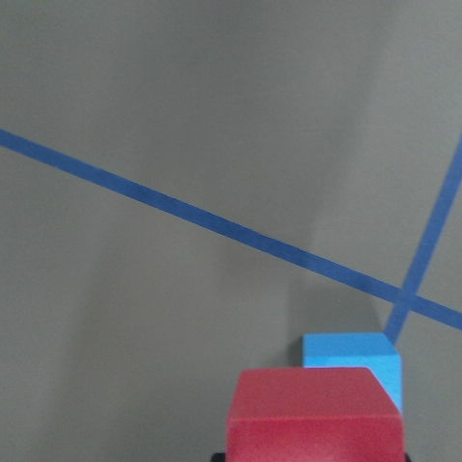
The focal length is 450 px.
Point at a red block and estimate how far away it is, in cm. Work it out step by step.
Pixel: (292, 414)
Opposite edges: (229, 414), (399, 414)
Size in the image = 399 - 229 = 170 px
Actual size ~ 4.9 cm
Depth = focal length * actual size / size in the image = 450 * 4.9 / 170 = 13.0 cm
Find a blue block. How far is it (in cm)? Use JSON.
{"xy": [384, 366], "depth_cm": 22.7}
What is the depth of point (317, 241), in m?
0.28
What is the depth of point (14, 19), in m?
0.28
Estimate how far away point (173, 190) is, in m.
0.28
